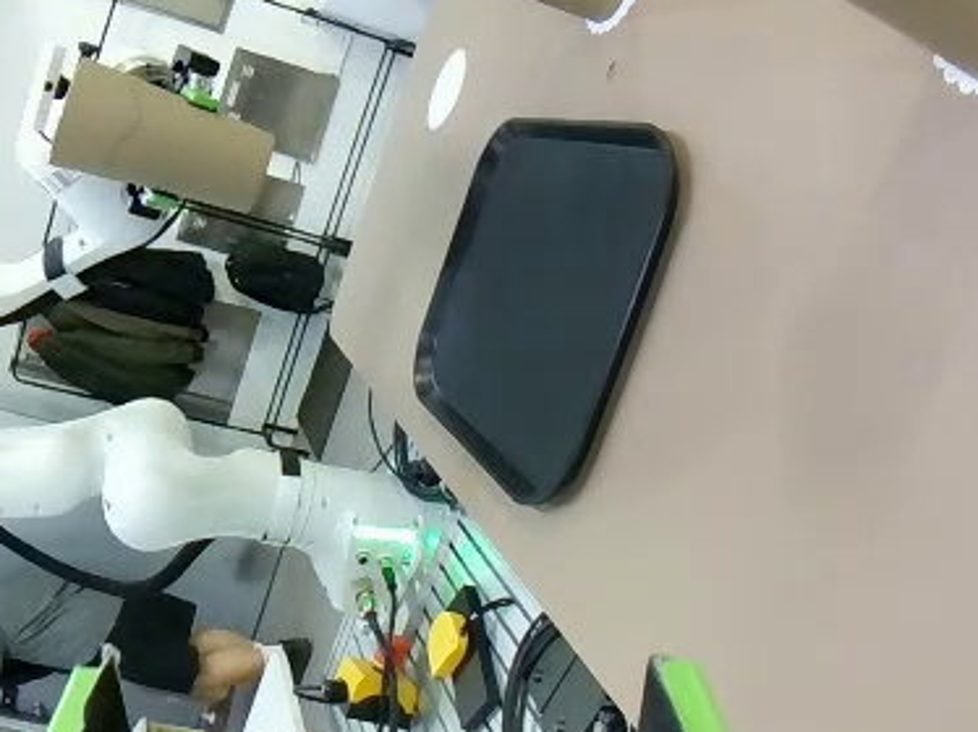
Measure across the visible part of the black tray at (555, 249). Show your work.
Real span ≈ 26.5 cm
Edges: (483, 464), (601, 124)
Span in pixels = √((601 - 483)² + (464 - 124)²) = 360 px
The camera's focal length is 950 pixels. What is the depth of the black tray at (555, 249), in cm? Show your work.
Distance = focal length × real span / span in pixels = 950 × 26.5 / 360 = 69.9 cm
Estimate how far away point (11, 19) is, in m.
3.786
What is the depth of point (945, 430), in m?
0.325
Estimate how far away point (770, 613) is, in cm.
39.9
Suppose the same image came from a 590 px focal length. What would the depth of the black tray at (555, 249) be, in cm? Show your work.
Distance = focal length × real span / span in pixels = 590 × 26.5 / 360 = 43.4 cm
